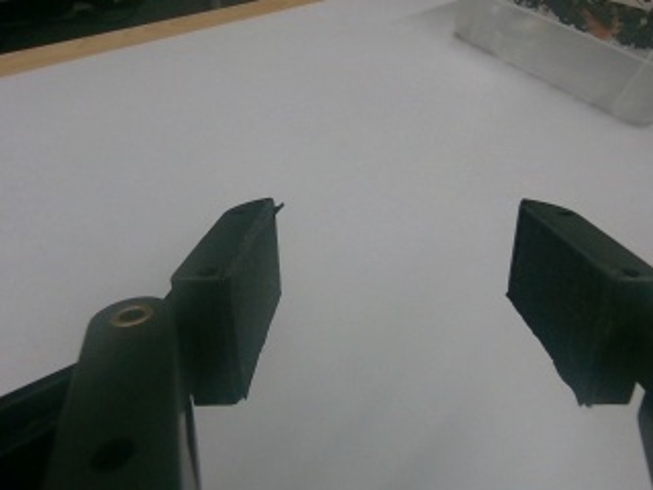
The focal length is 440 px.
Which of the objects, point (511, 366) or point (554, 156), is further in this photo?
point (554, 156)

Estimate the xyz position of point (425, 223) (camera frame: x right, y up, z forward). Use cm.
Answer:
(5.9, 1.3, 25.8)

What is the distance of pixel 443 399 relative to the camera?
186 mm

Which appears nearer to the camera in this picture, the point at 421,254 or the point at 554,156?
the point at 421,254

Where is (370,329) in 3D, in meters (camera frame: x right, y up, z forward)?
(0.021, -0.040, 0.207)

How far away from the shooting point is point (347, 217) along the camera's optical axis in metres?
0.257

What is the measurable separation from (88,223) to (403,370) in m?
0.177

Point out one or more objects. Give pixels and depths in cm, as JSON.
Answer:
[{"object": "container", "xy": [596, 70], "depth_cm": 34.9}]

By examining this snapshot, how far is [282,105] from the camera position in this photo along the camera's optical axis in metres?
0.332

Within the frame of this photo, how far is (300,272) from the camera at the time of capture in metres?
0.228

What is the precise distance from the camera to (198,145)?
0.293 m

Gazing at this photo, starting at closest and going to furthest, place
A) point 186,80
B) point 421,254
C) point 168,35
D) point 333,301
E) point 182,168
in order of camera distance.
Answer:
point 333,301, point 421,254, point 182,168, point 186,80, point 168,35

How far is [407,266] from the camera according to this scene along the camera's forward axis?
234 millimetres

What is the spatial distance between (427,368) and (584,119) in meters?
0.283

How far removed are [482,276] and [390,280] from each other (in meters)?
0.051

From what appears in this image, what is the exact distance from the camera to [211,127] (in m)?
0.307

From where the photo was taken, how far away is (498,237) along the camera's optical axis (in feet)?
0.829

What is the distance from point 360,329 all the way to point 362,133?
161 mm
